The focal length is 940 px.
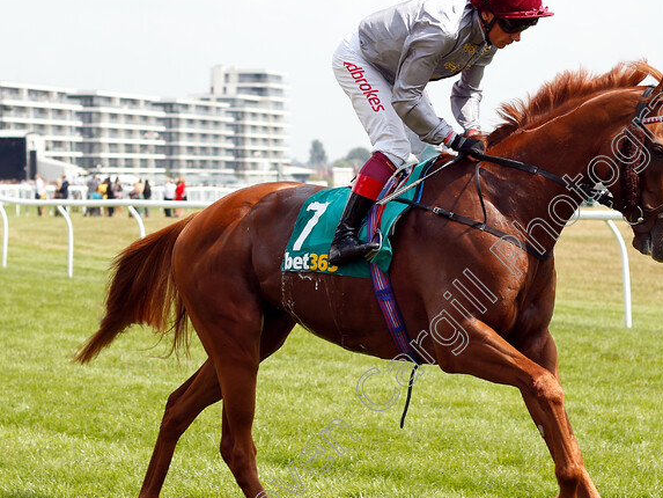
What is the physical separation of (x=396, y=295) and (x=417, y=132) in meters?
0.65

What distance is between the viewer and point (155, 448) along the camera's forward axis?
13.7ft

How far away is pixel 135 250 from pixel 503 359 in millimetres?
2199

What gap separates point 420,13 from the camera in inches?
142

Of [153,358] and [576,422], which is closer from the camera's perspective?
[576,422]

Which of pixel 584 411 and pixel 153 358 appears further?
pixel 153 358

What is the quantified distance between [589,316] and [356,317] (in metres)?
6.35

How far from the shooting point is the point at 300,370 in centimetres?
696

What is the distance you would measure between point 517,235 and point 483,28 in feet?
2.64

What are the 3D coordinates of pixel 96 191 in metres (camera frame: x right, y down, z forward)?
(-7.72, -1.88, 31.42)

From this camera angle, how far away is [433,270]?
11.5 ft

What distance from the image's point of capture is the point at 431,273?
3.51m

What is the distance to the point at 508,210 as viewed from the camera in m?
3.53

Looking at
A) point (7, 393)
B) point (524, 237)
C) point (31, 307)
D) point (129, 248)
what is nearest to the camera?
point (524, 237)

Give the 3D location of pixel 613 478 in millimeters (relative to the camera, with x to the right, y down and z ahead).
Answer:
(1316, 1071, 4308)

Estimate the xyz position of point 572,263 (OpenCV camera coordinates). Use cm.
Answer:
(453, 27, 1751)

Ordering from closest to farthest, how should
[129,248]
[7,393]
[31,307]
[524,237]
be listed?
[524,237], [129,248], [7,393], [31,307]

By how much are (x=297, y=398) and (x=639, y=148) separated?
331cm

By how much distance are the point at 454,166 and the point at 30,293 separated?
310 inches

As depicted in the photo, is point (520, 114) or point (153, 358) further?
point (153, 358)

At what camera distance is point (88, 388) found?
6.31 metres

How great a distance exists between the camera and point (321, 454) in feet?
15.7

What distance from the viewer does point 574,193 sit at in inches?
138
